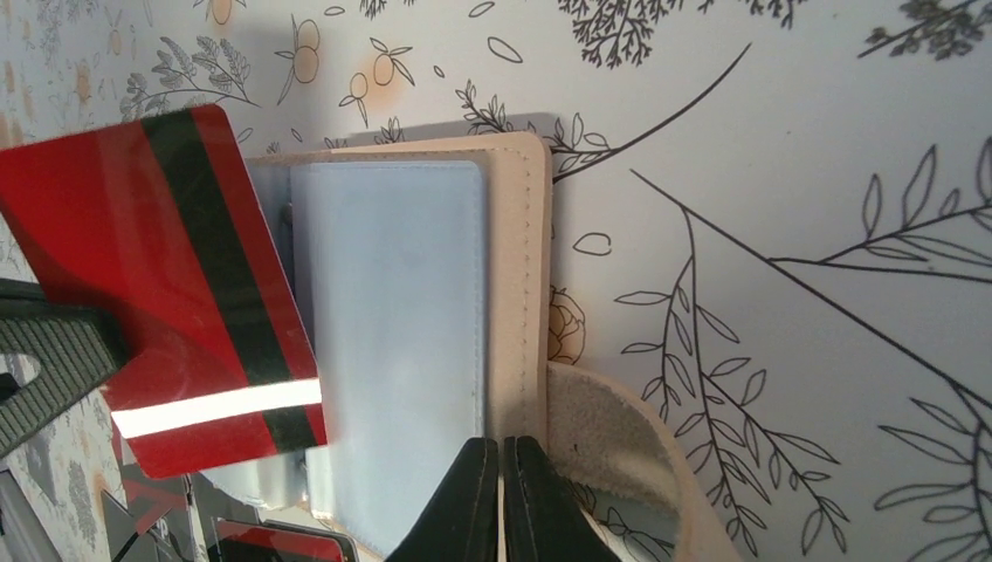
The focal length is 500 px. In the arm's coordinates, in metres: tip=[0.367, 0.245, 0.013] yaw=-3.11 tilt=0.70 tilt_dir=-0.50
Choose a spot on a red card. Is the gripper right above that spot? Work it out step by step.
Red card: at (129, 201)
Spot straight below the gripper: (524, 454)
Offset right in the image ≈ -0.077 m
Offset up in the image ≈ 0.052 m
Image right, in the arm's axes = (cos(yaw), sin(yaw)) = (cos(-3.11), sin(-3.11)) = (-1.000, -0.032)
Image up, in the arm's axes = (-sin(yaw), cos(yaw)) = (0.032, -1.000)
Move = offset right × image right + offset up × image up = -0.077 × (-1.000, -0.032) + 0.052 × (0.032, -1.000) = (0.079, -0.050) m
Target = tip + move = (0.367, 0.245) + (0.079, -0.050) = (0.446, 0.195) m
Length of the move = √(0.079² + (-0.050)²) = 0.093 m
Lined up (within 0.02 m)? 0.093 ≥ 0.02, so no
